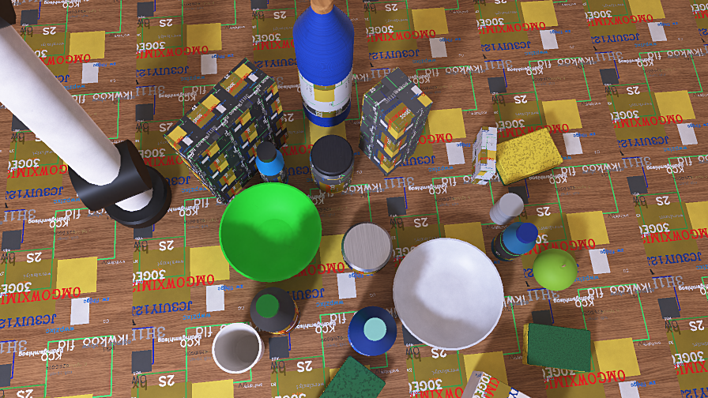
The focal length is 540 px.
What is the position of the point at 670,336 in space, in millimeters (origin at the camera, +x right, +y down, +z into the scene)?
(524, 228, 888)

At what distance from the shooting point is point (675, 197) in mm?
958

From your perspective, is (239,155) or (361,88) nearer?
(239,155)

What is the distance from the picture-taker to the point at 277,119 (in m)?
0.861

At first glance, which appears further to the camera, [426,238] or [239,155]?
[426,238]

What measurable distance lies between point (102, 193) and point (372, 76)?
51.2cm

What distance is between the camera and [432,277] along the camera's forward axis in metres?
0.901

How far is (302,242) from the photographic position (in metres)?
0.907

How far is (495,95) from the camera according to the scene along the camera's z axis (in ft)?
3.296

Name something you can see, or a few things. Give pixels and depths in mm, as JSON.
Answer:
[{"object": "box", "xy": [393, 120], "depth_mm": 760}, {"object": "sponge", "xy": [556, 347], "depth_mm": 849}, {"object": "bottle", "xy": [325, 61], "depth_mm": 761}]

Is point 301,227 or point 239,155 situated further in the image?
point 301,227

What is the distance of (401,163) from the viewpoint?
956mm

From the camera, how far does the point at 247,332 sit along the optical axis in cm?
84.0

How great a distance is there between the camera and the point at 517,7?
1.060 metres

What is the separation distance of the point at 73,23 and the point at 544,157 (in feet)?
2.989

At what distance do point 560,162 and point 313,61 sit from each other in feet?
1.549

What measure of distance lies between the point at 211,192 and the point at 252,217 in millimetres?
84

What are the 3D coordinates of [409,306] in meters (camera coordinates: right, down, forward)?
(0.091, 0.175, 0.879)
